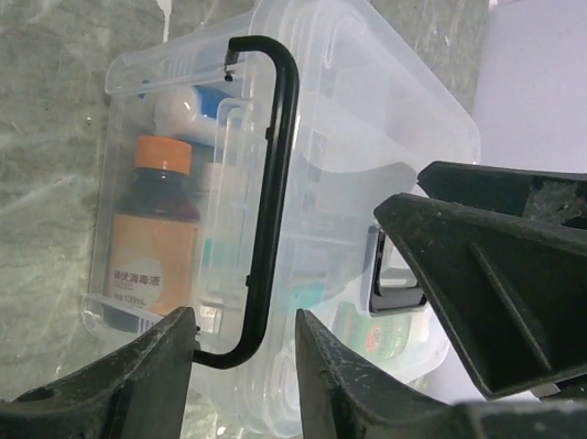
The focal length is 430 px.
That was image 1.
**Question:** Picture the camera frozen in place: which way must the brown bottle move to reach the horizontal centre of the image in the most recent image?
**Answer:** right

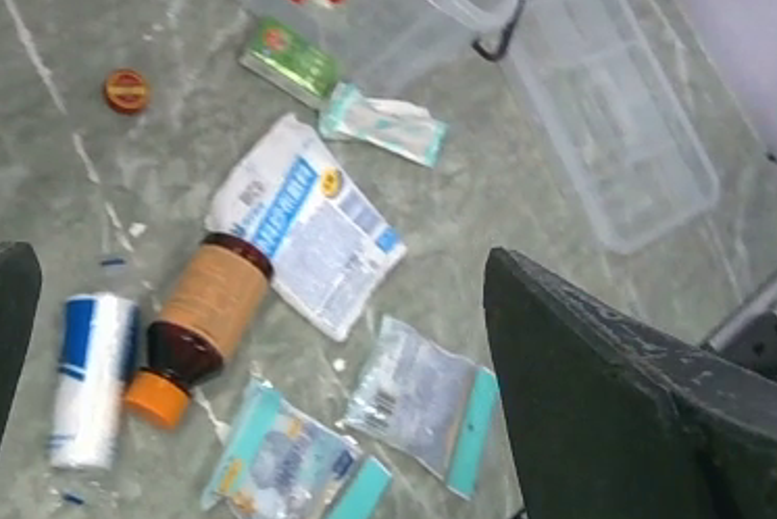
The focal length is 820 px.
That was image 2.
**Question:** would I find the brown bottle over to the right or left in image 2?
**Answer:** left

